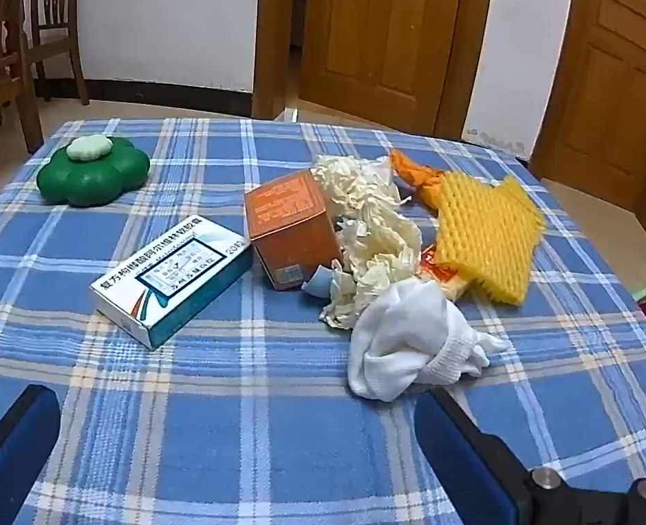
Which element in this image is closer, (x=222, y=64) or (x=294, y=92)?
(x=222, y=64)

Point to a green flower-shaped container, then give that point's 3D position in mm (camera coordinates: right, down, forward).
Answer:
(94, 170), at (-172, -72, 284)

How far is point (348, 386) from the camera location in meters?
0.20

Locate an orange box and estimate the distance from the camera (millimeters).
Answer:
(292, 225), 221 millimeters

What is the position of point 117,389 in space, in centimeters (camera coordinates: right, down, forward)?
(-9.6, 6.2, 17.8)

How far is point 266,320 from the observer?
0.758ft

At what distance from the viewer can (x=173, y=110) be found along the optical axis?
1949 mm

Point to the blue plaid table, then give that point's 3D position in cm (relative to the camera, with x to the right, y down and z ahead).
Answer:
(245, 501), at (-2.7, 9.7, 15.1)

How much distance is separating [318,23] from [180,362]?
2.20 m

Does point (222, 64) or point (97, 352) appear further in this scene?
point (222, 64)

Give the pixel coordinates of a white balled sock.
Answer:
[411, 343]

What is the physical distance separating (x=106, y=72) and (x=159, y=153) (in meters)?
2.05

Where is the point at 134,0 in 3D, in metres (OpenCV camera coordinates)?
(-0.863, -1.315, 1.645)

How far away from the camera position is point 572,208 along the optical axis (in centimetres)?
178.2

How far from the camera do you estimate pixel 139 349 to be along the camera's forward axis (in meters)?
0.20

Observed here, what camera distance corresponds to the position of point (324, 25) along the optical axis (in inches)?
77.46

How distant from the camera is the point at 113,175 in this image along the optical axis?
0.956ft

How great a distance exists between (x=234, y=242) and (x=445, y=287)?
130mm

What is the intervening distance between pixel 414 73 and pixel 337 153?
1.75 metres

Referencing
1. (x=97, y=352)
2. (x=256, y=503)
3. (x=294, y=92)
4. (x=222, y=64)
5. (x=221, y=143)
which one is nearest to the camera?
(x=256, y=503)

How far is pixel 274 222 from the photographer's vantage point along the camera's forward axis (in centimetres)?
22.6
